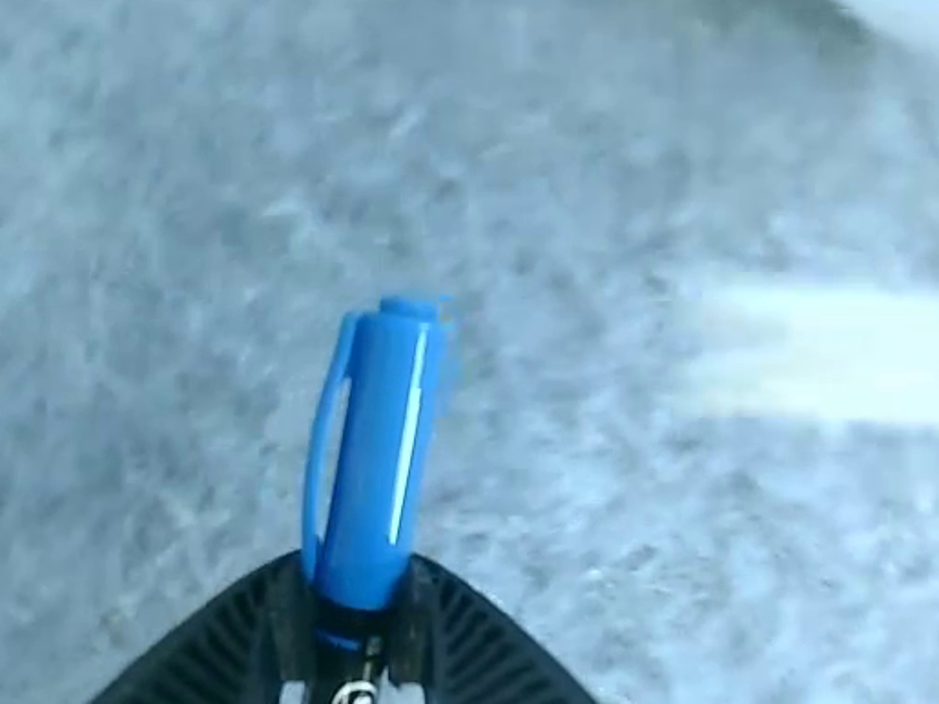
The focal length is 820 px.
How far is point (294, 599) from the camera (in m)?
0.117
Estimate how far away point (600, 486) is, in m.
0.168
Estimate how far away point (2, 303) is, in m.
0.145
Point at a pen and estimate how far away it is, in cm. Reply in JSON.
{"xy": [387, 358], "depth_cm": 11.4}
